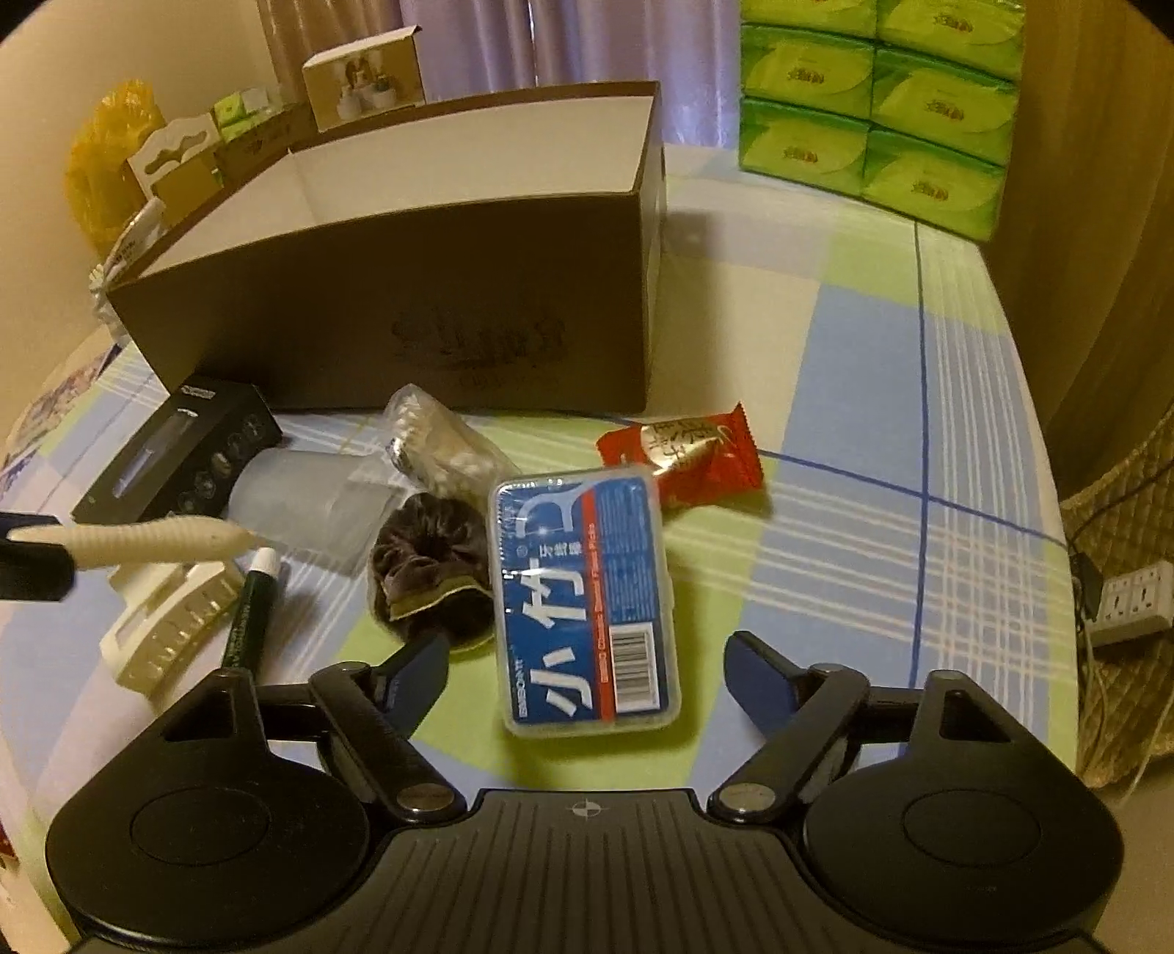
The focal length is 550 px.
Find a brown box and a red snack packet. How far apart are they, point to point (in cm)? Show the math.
Brown box: pixel (470, 249), depth ≈ 20.3 cm
Red snack packet: pixel (703, 459), depth ≈ 22.3 cm
Gap in the image plane ≈ 12.8 cm
Depth gap = 22.3 - 20.3 = 2.0 cm
Distance = √(gap in the image plane² + depth gap²) = √(12.8² + 2.0²) = 13.0 cm
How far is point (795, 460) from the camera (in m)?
0.247
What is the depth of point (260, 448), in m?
0.280
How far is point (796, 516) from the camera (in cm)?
22.8
